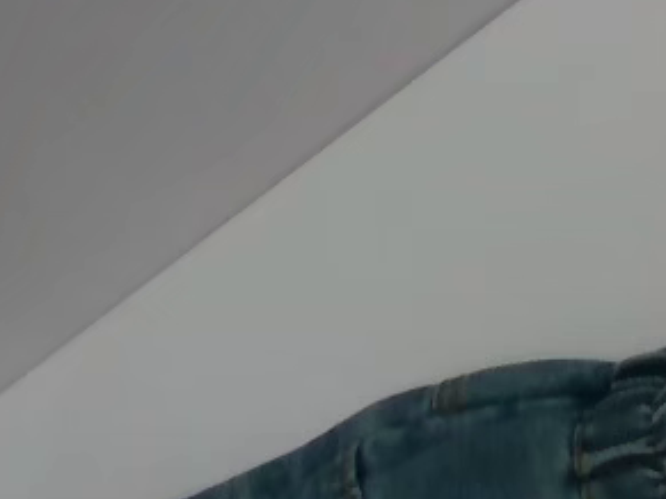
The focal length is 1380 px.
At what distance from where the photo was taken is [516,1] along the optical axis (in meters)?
0.469

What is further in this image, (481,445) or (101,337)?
(101,337)

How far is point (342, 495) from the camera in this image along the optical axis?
0.394m

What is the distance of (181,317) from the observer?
1.727ft

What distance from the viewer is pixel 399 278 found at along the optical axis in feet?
1.453

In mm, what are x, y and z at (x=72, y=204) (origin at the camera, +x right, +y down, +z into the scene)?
(-96, -16, 512)

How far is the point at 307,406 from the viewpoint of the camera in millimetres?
446

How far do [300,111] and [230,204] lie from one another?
0.055 metres

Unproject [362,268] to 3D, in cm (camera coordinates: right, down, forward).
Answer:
(1.0, 0.6, 45.9)

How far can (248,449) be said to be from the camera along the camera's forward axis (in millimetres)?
457

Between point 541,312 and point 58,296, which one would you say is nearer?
point 541,312

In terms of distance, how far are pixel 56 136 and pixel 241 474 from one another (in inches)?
5.40

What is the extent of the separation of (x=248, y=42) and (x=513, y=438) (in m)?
0.176

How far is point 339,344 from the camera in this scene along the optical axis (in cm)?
44.9

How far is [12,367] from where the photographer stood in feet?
1.922

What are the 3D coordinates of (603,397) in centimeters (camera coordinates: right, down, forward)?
(6.6, 3.6, 33.7)

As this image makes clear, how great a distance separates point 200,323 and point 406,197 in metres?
0.102

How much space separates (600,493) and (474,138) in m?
0.158

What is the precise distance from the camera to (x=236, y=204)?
52.7 centimetres

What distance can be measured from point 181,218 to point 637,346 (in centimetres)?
21.9
